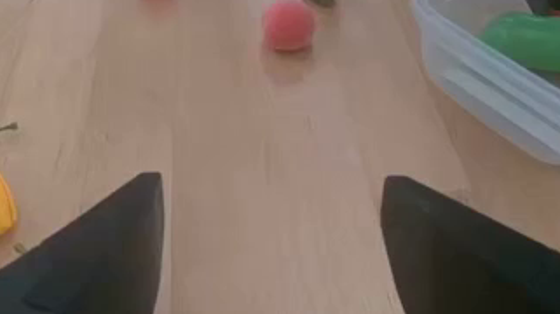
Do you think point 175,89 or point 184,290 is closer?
point 184,290

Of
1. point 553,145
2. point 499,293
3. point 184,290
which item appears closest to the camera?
point 499,293

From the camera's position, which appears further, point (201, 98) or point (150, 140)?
point (201, 98)

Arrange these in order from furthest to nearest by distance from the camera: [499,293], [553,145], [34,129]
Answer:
[34,129]
[553,145]
[499,293]

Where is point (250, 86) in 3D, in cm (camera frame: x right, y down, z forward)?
(-1.8, -4.0, 31.7)

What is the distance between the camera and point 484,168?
0.930ft

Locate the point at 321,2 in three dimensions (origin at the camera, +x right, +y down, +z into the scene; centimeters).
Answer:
(2.6, -10.1, 36.7)

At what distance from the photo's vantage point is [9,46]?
0.336m

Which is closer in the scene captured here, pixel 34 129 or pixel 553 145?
pixel 553 145

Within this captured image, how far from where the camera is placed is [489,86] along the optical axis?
282 millimetres

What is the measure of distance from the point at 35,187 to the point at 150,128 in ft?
0.215

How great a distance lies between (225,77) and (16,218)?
13.8 cm

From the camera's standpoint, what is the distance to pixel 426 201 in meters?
0.096

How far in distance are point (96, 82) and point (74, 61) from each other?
26 mm

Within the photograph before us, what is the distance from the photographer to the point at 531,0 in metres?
0.334

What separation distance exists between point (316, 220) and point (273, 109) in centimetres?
7.4

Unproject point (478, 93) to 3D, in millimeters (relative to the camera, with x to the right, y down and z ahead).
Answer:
(98, -32, 291)

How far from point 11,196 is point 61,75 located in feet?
0.324

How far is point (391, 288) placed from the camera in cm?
24.0

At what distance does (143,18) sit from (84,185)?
0.138 meters

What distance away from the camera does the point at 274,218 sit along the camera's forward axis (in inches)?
10.23

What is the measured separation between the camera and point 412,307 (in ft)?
0.319

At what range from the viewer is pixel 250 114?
30.3 centimetres
